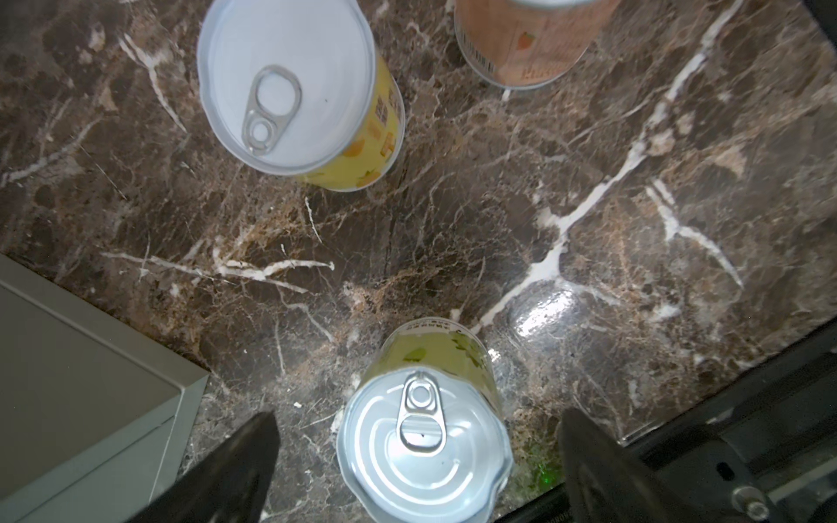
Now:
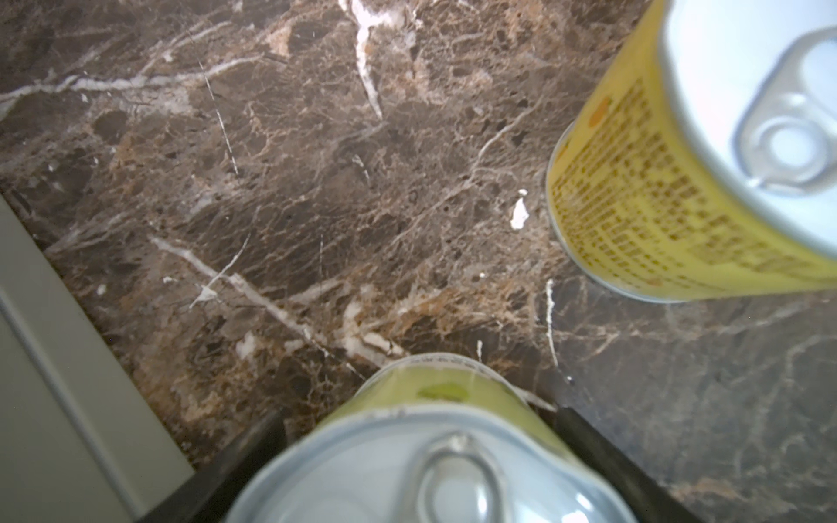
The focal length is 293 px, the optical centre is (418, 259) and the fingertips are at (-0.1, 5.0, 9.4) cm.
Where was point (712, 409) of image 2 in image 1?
[398, 236]
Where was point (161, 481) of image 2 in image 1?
[169, 363]
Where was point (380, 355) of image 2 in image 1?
[238, 270]
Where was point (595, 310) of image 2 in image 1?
[332, 205]
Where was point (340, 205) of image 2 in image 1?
[186, 196]
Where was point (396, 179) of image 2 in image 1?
[209, 168]
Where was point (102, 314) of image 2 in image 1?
[100, 301]
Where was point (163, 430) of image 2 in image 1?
[157, 343]
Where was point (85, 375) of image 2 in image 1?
[105, 330]
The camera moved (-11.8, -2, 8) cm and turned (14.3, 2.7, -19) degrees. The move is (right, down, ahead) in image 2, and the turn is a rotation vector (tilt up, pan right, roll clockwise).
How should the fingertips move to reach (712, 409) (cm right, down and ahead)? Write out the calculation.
Match in image 1: (398, 236)
Lens distortion: small
Corrected for the turn = (398, 236) rotated by (-14.3, -2.7, 19) degrees = (381, 301)
Disparity in x = 381 - 712 = -331 px
Pixels from centre = 381 - 418 = -37 px
Depth = (focal length * move right - pixels from centre * move ahead) / disparity = (293 * (-11.8) - (-37) * 8) / (-331) = (-3457.4 - (-296)) / (-331) = -3161.4 / (-331) = 9.6 cm
Right of the camera ≈ 9.7 cm
Down from the camera ≈ 4.6 cm
Offset = (right, down, depth) - fingertips = (9.7, 4.6, 9.6) - (-0.1, 5.0, 9.4) = (9.8, -0.4, 0.2) cm
Would closing now pinch that exact spot? no
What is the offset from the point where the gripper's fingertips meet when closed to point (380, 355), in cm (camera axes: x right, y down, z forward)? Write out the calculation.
Match in image 1: (238, 270)
Lens distortion: small
Corrected for the turn = (238, 270) rotated by (-14.3, -2.7, 19) degrees = (210, 280)
Disparity in x = 210 - 380 = -170 px
Pixels from centre = 210 - 418 = -208 px
Depth = (focal length * move right - pixels from centre * move ahead) / disparity = (293 * (-11.8) - (-208) * 8) / (-170) = (-3457.4 - (-1664)) / (-170) = -1793.4 / (-170) = 10.5 cm
Right of the camera ≈ -1.3 cm
Down from the camera ≈ 3.3 cm
Offset = (right, down, depth) - fingertips = (-1.3, 3.3, 10.5) - (-0.1, 5.0, 9.4) = (-1.2, -1.7, 1.1) cm
Would closing now pinch that exact spot? no
